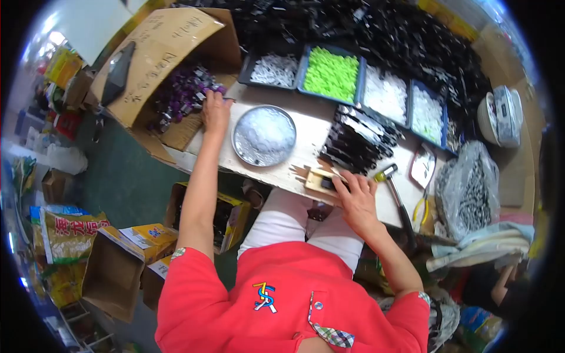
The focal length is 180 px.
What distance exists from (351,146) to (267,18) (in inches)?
13.68

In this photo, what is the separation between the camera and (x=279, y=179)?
1.309 feet

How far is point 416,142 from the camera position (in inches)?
15.16

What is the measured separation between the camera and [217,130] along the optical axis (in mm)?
377

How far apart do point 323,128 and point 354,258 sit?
393 mm

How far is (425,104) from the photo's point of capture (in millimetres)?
354

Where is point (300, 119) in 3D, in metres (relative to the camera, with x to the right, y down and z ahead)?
(0.055, -0.121, 0.418)

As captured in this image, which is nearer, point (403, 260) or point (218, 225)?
point (403, 260)

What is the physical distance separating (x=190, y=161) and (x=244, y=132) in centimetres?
15.7

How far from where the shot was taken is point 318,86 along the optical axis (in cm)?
38.1

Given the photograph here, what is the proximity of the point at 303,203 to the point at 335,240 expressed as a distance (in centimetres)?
16.3

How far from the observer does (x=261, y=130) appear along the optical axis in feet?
1.311

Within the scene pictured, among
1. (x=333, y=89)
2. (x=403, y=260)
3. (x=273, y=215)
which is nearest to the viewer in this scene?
(x=403, y=260)

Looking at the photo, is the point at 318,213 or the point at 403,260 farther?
the point at 318,213

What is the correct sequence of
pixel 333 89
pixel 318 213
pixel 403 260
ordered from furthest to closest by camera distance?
pixel 318 213
pixel 333 89
pixel 403 260

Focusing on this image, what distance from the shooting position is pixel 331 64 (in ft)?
1.262

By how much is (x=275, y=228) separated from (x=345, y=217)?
8.21 inches

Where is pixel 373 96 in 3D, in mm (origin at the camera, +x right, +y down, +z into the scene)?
(245, -188, 384)

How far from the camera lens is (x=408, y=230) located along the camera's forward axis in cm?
35.2

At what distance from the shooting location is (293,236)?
0.472 metres

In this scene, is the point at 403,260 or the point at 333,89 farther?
the point at 333,89

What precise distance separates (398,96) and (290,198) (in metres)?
0.407

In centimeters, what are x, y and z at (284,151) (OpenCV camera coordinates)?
(1.7, -4.3, 40.4)
